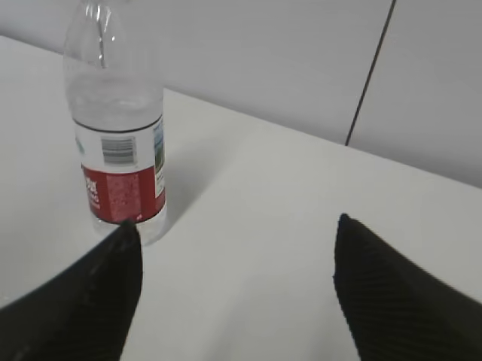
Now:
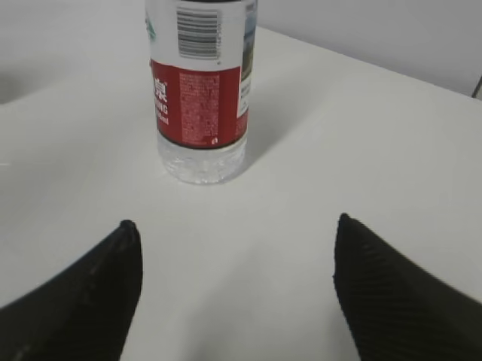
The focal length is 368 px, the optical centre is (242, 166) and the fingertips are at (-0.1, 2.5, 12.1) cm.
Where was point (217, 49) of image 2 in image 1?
[134, 159]
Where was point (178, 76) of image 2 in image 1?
[105, 177]
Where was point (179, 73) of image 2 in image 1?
[106, 175]
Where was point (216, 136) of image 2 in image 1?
[140, 213]
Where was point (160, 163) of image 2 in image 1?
[94, 233]
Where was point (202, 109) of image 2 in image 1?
[127, 197]
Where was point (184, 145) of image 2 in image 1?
[114, 222]
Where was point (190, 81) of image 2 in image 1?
[115, 180]
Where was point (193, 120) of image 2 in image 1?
[119, 205]
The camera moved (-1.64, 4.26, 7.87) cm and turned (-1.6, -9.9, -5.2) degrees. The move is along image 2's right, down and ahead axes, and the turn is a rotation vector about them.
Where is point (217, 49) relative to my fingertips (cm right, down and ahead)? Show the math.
Same point in image 1: (134, 159)
Lens distortion: small
Without the rotation = (134, 159) rotated by (1.6, 9.9, 5.2) degrees = (202, 142)
Parallax in y = 142 - 49 = 93 px
Pixels from centre = 142 - 166 = -24 px
Depth = (focal length * move down - pixels from centre * move ahead) / parallax = (368 * 4.26 - (-24) * 7.87) / 93 = (1567.68 - (-188.88)) / 93 = 1756.56 / 93 = 18.9 cm
Right of the camera = (x - centre x) * depth / focal length = (217 - 242) * 18.9 / 368 = -1.3 cm
Down from the camera = (y - centre y) * depth / focal length = (49 - 166) * 18.9 / 368 = -6.0 cm
From the fingertips = (right, down, depth) - fingertips = (-1.3, -6.0, 18.9) - (-0.1, 2.5, 12.1) = (-1.2, -8.5, 6.8) cm
Is that point where the fingertips would close? no
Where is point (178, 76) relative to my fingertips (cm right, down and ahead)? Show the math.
Same point in image 1: (105, 177)
Lens distortion: small
Without the rotation = (105, 177) rotated by (1.6, 9.9, 5.2) degrees = (174, 157)
Parallax in y = 157 - 76 = 81 px
Pixels from centre = 157 - 166 = -9 px
Depth = (focal length * move down - pixels from centre * move ahead) / parallax = (368 * 4.26 - (-9) * 7.87) / 81 = (1567.68 - (-70.83)) / 81 = 1638.51 / 81 = 20.2 cm
Right of the camera = (x - centre x) * depth / focal length = (178 - 242) * 20.2 / 368 = -3.5 cm
Down from the camera = (y - centre y) * depth / focal length = (76 - 166) * 20.2 / 368 = -4.9 cm
From the fingertips = (right, down, depth) - fingertips = (-3.5, -4.9, 20.2) - (-0.1, 2.5, 12.1) = (-3.4, -7.4, 8.1) cm
Is that point where the fingertips would close? no
